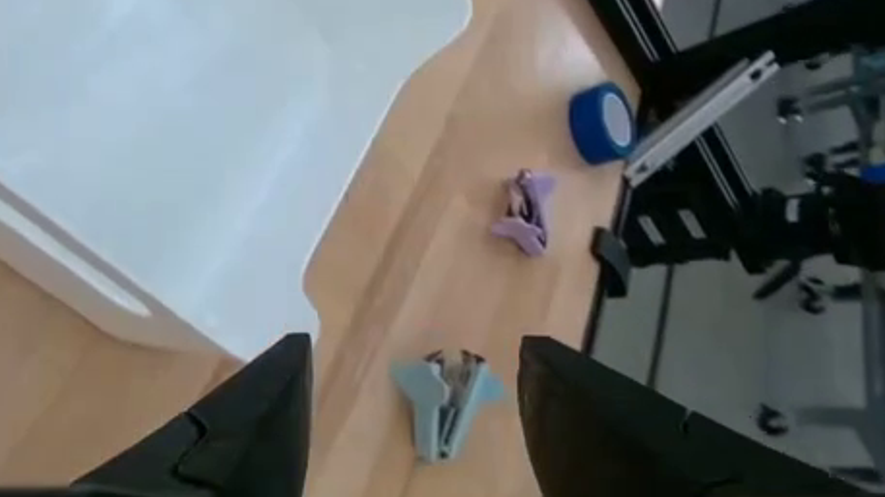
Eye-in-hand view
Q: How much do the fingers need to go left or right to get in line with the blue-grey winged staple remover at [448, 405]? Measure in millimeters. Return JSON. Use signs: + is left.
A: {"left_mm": -36}
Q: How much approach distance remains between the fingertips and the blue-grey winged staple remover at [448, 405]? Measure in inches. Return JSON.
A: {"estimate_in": 6.6}
